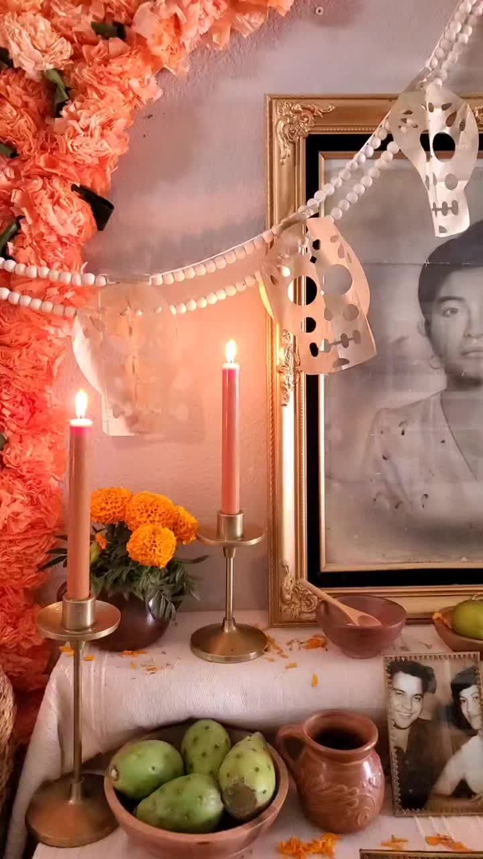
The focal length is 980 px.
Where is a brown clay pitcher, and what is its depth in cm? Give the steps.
Location: (335, 769)
Opposite edges: (315, 714), (357, 831)
Apparent span = √((357 − 315)² + (831 − 714)²) = 124 px
True span ≈ 12.8 cm
Depth = focal length × true span / apparent span = 980 × 12.8 / 124 = 101.2 cm
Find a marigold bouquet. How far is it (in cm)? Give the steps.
Location: (140, 549)
Opposite edges: (98, 488), (178, 606)
Apparent span = √((178 − 98)² + (606 − 488)²) = 143 px
True span ≈ 16.3 cm
Depth = focal length × true span / apparent span = 980 × 16.3 / 143 = 111.7 cm
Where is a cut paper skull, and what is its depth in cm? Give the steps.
Location: (427, 164)
Opposite edges: (427, 85), (456, 233)
Apparent span = √((456 − 427)² + (233 − 85)²) = 151 px
True span ≈ 16.6 cm
Depth = focal length × true span / apparent span = 980 × 16.6 / 151 = 107.7 cm
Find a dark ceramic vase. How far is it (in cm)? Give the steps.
Location: (130, 623)
Opposite edges: (60, 588), (158, 638)
Apparent span = √((158 − 60)² + (638 − 588)²) = 110 px
True span ≈ 12.7 cm
Depth = focal length × true span / apparent span = 980 × 12.7 / 110 = 113.1 cm
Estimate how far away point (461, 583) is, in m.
1.238
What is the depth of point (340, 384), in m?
1.225
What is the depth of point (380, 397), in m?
1.229
